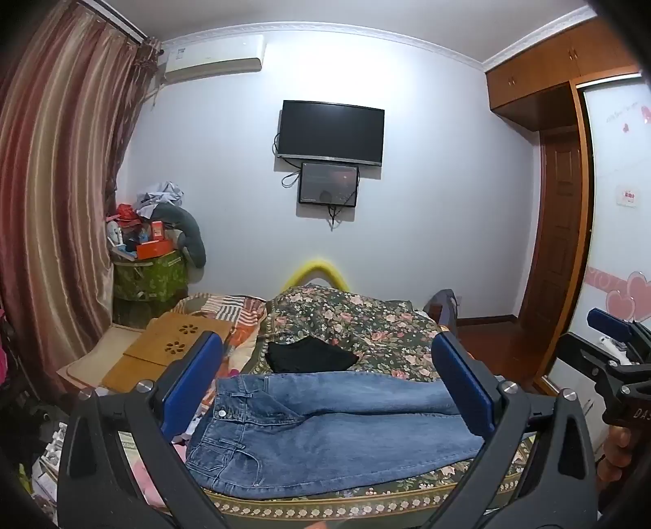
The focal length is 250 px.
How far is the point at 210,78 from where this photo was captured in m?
1.414

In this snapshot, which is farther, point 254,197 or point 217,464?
point 254,197

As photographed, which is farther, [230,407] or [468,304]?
[468,304]

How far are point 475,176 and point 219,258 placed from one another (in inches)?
85.99

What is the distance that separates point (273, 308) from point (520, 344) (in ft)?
7.217

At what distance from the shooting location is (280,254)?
70.96 inches

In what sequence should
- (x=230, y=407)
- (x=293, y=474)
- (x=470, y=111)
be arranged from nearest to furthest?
(x=293, y=474), (x=230, y=407), (x=470, y=111)

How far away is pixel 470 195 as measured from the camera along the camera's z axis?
1.805m

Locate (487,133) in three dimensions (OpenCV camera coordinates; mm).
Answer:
(1433, -1164, 1681)

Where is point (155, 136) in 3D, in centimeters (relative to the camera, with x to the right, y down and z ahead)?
(-138.8, -102.5, 147.2)

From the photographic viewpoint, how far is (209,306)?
1107 millimetres

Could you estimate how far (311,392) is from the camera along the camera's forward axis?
0.495 metres

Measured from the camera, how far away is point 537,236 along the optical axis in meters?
1.843

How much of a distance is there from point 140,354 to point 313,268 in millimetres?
1332

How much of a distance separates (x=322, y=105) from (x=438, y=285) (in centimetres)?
168.7

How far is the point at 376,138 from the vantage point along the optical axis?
158.4 centimetres

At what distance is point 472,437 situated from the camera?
35.5cm
